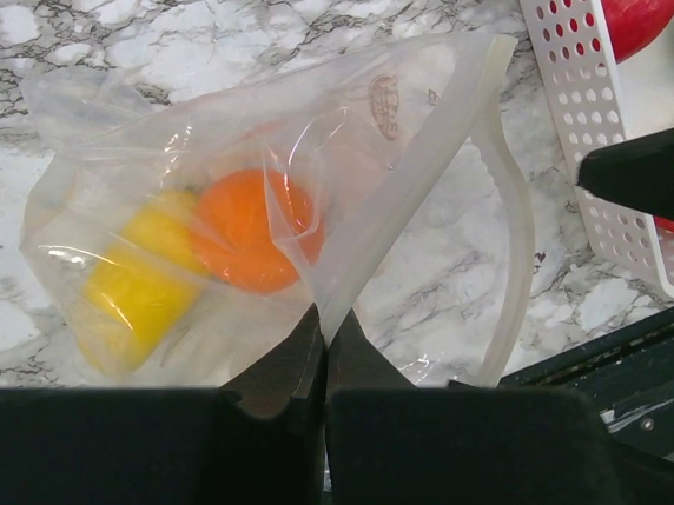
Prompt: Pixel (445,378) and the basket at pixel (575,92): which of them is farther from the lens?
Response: pixel (445,378)

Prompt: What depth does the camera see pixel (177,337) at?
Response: 32.7 centimetres

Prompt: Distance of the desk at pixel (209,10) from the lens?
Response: 29.5 centimetres

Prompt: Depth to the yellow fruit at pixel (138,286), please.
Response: 30.0 centimetres

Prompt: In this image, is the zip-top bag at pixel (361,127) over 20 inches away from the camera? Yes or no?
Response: no

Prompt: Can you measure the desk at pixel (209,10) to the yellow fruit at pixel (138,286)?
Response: 18.3 centimetres

